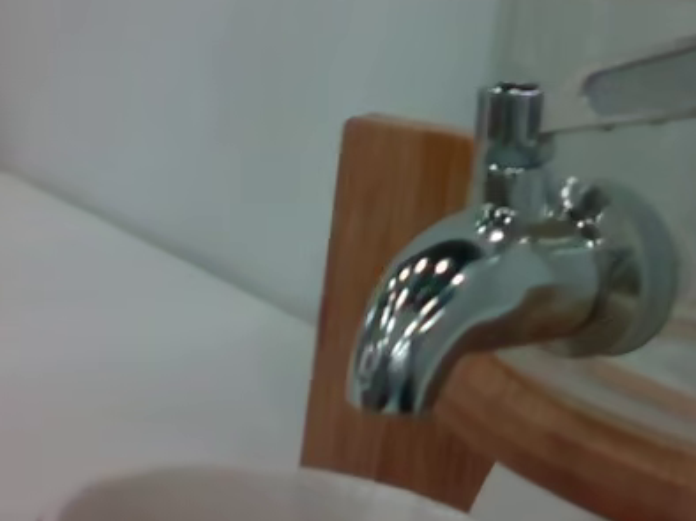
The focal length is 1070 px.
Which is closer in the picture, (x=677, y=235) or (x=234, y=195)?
(x=677, y=235)

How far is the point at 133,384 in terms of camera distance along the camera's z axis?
487mm

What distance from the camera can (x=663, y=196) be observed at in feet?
0.649

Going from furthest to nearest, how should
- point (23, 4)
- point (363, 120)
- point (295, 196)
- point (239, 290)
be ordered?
point (23, 4)
point (239, 290)
point (295, 196)
point (363, 120)

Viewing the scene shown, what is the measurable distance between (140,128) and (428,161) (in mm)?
415

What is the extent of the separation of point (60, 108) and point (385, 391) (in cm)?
57.8

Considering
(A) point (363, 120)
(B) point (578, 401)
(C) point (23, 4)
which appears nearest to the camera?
(B) point (578, 401)

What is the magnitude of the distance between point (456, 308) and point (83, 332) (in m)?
0.394

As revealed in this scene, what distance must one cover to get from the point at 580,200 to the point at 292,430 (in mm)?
289

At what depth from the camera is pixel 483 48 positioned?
46.1cm

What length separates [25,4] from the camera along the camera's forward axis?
2.352 feet

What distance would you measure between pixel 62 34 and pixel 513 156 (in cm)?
56.5

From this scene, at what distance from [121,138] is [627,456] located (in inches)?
20.37

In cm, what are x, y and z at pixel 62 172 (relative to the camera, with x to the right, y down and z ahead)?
(-18.3, -5.7, 71.3)

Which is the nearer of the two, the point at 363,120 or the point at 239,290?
the point at 363,120

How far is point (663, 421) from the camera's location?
196 mm

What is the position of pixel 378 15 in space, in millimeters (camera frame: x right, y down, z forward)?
(14, -115, 498)

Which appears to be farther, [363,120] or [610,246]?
[363,120]

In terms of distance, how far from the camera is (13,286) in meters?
0.595

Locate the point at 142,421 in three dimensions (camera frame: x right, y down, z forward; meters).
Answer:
(-0.084, 0.066, 0.452)

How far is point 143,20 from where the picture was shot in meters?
0.628

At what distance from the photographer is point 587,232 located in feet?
0.609

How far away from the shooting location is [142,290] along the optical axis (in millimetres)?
615
